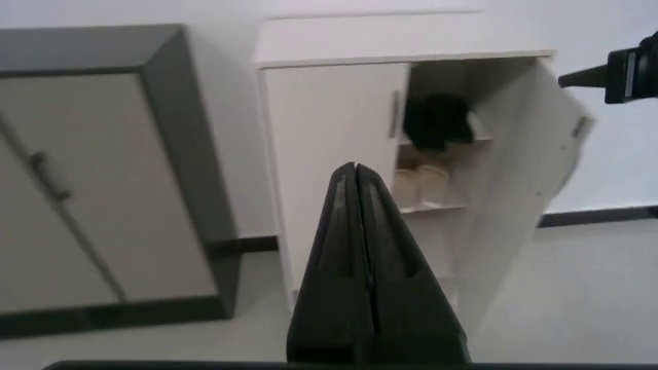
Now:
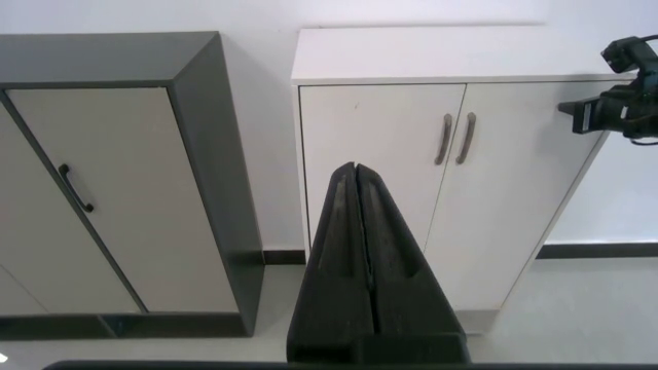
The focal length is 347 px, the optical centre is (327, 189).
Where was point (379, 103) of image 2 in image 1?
[335, 82]
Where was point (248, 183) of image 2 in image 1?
[220, 171]
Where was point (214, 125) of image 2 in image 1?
[184, 113]
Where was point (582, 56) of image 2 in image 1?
[509, 37]
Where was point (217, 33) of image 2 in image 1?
[182, 25]
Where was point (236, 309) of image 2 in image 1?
[215, 292]
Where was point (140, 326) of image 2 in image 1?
[121, 317]
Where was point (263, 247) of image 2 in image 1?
[240, 235]
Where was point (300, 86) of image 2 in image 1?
[263, 69]
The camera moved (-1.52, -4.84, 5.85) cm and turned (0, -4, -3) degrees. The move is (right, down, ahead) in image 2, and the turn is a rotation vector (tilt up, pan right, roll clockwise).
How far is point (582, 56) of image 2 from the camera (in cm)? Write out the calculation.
Match in image 1: (509, 37)
Lens distortion: small
Without the rotation = (509, 37) rotated by (0, 4, 3) degrees = (549, 41)
Shift in x = 549 - 582 = -33 px
Pixels from centre = 549 - 327 = 222 px
Depth = (focal length * move right - pixels from centre * move ahead) / shift = (347 * (-1.52) - 222 * 5.85) / (-33) = (-527.44 - 1298.7) / (-33) = -1826.14 / (-33) = 55.3 cm
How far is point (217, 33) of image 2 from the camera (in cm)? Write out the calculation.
Match in image 1: (182, 25)
Lens distortion: small
Without the rotation = (182, 25) rotated by (0, 4, 3) degrees = (218, 23)
Shift in y = 23 - 33 = -10 px
Pixels from centre = 23 - 189 = -166 px
Depth = (focal length * move down - pixels from centre * move ahead) / shift = (347 * (-4.84) - (-166) * 5.85) / (-10) = (-1679.48 - (-971.1)) / (-10) = -708.38 / (-10) = 70.8 cm
